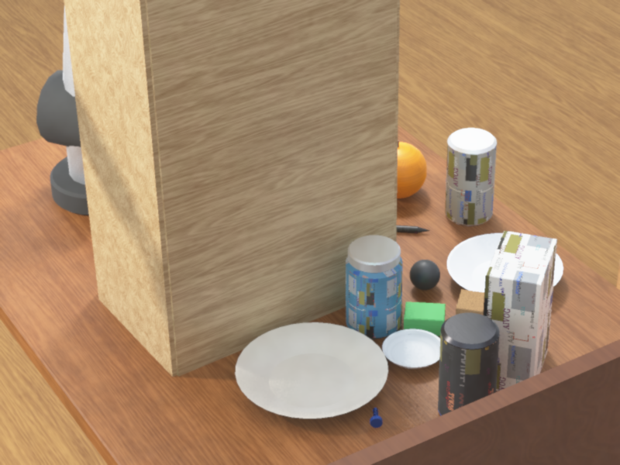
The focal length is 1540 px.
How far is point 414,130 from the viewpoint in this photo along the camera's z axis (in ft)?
12.95

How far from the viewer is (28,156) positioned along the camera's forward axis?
7.536 ft

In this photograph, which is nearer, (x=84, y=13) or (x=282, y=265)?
(x=84, y=13)

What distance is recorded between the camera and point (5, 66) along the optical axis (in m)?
4.29

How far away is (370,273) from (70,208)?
1.694 feet

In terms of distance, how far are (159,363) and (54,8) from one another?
2.90 m

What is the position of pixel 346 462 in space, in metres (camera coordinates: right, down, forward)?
(0.031, 0.195, 1.308)

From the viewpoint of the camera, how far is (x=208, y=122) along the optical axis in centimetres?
170.2

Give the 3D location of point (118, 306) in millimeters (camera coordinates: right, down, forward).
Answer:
(-241, 93, 1936)

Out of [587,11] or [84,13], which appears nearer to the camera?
[84,13]

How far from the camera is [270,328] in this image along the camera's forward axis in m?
1.91

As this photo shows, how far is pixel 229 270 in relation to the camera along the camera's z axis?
1.82m

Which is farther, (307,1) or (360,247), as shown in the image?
(360,247)

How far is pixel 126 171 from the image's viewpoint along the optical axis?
176.6 cm

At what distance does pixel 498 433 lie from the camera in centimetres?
137.9

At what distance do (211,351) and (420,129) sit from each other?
2.16m

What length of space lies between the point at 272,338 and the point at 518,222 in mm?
434

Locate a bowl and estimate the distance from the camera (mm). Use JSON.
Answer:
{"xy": [412, 348], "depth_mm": 1888}

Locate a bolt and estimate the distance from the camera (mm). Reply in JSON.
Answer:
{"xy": [376, 419], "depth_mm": 1765}
